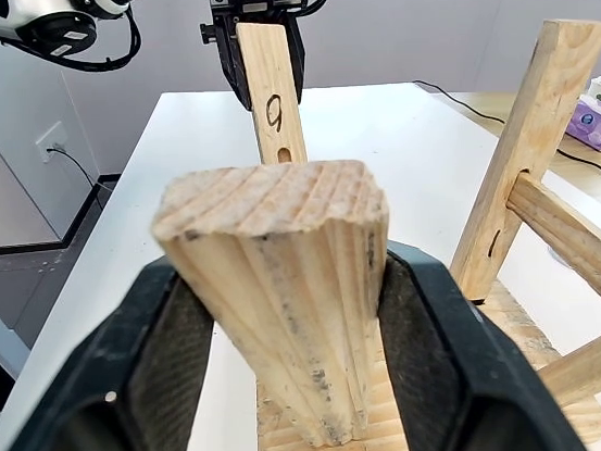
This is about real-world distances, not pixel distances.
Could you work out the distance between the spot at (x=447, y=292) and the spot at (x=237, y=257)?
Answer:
0.04 meters
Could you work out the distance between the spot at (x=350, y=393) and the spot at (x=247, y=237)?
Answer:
0.08 meters
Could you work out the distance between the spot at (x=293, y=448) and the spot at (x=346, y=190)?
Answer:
0.13 meters
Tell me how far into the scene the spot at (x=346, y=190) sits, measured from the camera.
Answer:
0.07 meters
